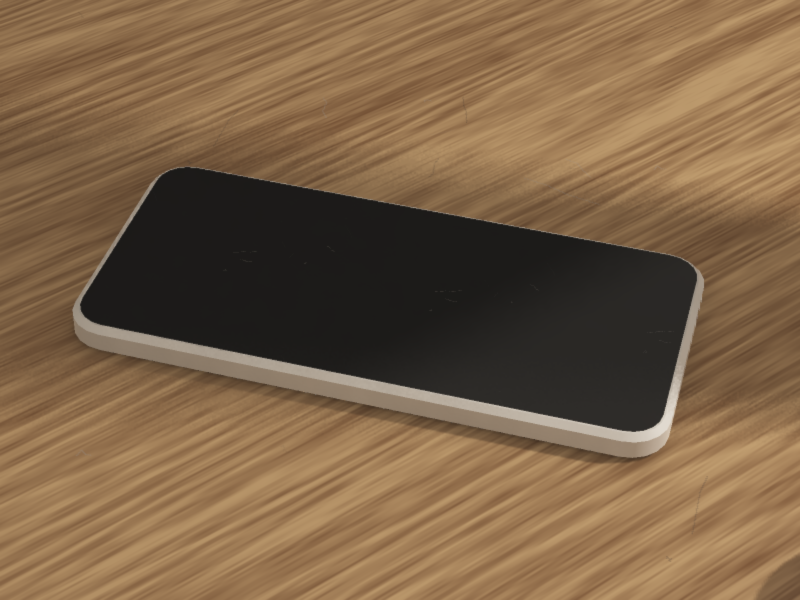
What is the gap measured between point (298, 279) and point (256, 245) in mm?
18

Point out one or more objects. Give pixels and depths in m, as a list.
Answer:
- phone (399,309): 0.485 m

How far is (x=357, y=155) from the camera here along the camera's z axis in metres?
0.550

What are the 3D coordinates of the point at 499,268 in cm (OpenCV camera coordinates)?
(2.6, -0.8, 49.9)

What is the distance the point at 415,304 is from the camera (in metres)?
0.487

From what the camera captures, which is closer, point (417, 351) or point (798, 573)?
point (798, 573)

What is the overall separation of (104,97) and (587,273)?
16.2cm

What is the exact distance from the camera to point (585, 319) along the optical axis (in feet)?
1.588

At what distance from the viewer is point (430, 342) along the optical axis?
47.6 centimetres

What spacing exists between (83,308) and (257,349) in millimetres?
47

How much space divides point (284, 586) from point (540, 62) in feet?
0.739

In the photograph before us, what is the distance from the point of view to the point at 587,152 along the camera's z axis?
1.818 ft

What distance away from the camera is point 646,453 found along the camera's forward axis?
456 mm

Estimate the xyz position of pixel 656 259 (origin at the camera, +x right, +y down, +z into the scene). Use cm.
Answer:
(6.7, -1.1, 50.3)

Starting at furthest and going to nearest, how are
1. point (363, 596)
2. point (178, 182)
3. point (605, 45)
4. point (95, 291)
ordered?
point (605, 45) > point (178, 182) > point (95, 291) > point (363, 596)

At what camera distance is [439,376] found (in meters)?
0.466

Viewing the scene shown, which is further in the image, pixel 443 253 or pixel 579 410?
pixel 443 253

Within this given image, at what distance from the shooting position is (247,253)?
0.501 m
